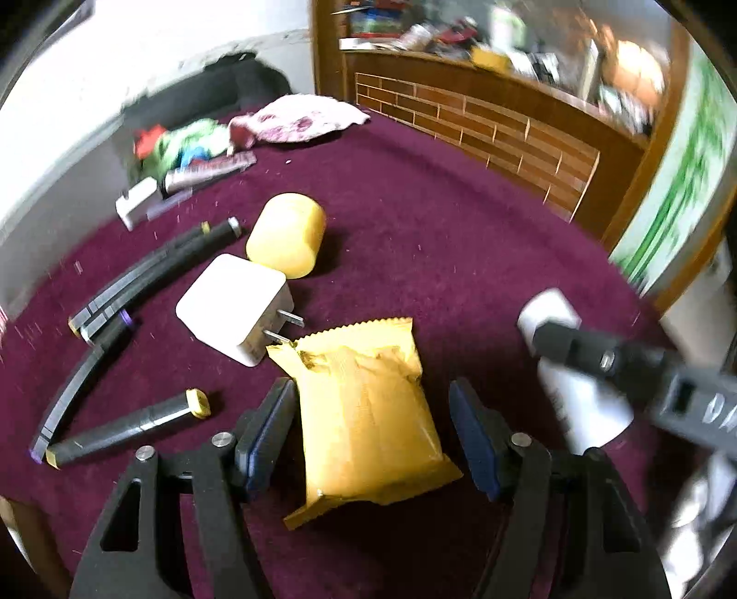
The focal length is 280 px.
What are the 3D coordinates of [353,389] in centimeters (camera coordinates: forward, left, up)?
(9.9, 0.6, -2.8)

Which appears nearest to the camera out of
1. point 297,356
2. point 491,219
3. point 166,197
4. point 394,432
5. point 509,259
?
point 394,432

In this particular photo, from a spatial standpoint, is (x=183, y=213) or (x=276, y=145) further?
(x=276, y=145)

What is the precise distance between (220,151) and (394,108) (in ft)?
2.611

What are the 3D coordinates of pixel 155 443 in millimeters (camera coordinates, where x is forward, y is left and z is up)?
(100, 107, -66)

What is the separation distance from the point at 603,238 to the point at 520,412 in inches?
28.71

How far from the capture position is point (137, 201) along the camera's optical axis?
0.191 m

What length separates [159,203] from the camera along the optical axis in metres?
0.214

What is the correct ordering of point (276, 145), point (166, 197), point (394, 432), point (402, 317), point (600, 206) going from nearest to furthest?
point (394, 432) < point (402, 317) < point (166, 197) < point (276, 145) < point (600, 206)

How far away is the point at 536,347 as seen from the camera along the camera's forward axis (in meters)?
0.109

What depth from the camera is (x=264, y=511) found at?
0.089 meters

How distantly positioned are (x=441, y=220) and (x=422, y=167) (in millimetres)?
81

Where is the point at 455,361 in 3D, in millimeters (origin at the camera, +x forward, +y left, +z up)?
(131, -42, -24)

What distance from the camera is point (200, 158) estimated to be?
0.794 feet

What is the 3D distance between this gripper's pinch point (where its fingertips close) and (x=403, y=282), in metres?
0.062

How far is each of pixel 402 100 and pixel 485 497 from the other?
1.022 meters

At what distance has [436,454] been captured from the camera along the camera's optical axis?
3.36 inches

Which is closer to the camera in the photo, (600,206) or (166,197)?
(166,197)

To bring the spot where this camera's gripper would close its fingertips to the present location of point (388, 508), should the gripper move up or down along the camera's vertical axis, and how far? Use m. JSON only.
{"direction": "down", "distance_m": 0.043}

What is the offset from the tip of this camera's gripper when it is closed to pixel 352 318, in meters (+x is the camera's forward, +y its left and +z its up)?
(0.013, 0.009, 0.032)

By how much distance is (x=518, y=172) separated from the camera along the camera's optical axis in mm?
623

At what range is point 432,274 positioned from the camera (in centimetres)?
16.2

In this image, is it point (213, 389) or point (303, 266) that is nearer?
point (213, 389)

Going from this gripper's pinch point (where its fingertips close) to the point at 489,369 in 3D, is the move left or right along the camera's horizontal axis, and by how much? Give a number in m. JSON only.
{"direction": "right", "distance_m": 0.059}

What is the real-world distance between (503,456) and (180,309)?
151mm

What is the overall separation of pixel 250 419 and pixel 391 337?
70 millimetres

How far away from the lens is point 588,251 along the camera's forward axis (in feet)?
0.584
